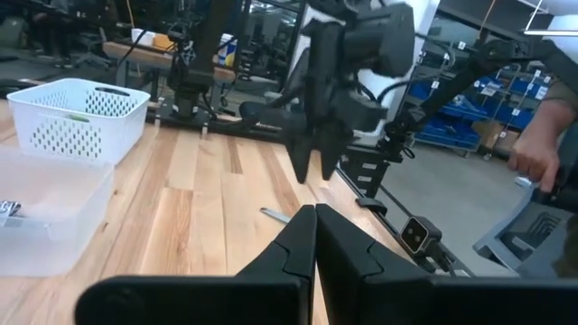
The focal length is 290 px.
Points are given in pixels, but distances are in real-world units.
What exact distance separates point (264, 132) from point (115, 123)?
1.320ft

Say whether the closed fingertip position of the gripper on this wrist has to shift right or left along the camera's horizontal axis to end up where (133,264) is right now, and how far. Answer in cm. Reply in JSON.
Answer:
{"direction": "left", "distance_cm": 17.1}

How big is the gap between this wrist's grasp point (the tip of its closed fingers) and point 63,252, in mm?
269

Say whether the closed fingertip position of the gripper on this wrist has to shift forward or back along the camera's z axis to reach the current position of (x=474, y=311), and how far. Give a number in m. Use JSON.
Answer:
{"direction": "back", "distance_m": 0.074}

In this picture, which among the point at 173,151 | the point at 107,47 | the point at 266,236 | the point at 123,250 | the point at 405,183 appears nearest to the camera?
the point at 123,250

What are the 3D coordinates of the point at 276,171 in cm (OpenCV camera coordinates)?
(-2.9, 1.4, 60.6)

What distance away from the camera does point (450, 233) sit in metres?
2.343

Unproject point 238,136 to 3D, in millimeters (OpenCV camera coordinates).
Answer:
(-133, -73, 750)

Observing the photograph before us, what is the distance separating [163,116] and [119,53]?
4.449 feet

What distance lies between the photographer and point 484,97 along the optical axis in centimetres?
441.5

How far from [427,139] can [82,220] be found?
4.977 metres

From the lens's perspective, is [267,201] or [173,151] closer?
[267,201]

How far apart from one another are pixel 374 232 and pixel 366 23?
31.5 centimetres

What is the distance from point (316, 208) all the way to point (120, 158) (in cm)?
46.9

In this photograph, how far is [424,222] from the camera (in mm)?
436

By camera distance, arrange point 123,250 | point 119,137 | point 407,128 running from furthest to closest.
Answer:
point 407,128 > point 119,137 > point 123,250

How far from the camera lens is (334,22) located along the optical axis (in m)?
0.364

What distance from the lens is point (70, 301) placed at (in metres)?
0.245

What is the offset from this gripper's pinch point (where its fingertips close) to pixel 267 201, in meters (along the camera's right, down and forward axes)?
(-0.049, 0.041, 0.376)

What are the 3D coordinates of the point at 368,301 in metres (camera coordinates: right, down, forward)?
(0.015, 0.026, 0.055)

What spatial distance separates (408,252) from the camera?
17.49 inches

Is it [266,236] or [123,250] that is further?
[266,236]

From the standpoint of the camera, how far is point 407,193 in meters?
2.867

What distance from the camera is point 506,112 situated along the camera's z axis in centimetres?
440.7

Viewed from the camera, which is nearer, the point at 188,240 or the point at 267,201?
the point at 188,240

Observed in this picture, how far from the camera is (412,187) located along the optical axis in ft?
10.027

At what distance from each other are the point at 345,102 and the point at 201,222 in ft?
0.800
